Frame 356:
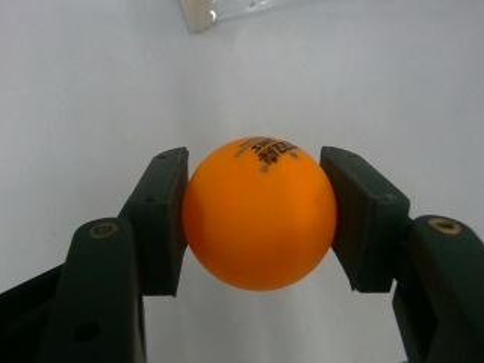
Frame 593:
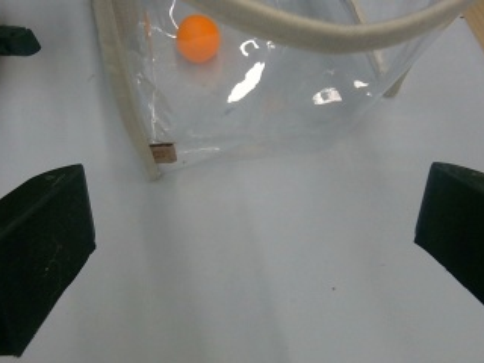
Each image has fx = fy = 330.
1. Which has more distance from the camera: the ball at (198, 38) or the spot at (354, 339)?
The ball at (198, 38).
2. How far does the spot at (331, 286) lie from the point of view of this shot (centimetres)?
Approximately 27.1 cm.
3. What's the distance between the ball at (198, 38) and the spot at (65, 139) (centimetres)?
Approximately 15.6 cm.
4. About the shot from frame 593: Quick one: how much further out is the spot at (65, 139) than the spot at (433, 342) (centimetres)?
Approximately 4.2 cm.
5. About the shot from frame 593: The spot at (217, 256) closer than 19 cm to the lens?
No.
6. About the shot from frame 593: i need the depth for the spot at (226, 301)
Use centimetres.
Approximately 26.8 cm.
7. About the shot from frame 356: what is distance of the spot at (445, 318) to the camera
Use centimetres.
Approximately 5.6 cm.
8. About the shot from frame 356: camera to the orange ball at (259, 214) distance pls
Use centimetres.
Approximately 8.0 cm.
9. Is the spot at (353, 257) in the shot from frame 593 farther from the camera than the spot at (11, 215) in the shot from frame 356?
Yes.
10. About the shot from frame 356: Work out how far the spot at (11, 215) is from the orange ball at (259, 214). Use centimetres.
Approximately 15.4 cm.
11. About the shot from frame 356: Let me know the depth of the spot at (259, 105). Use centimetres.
Approximately 17.2 cm.
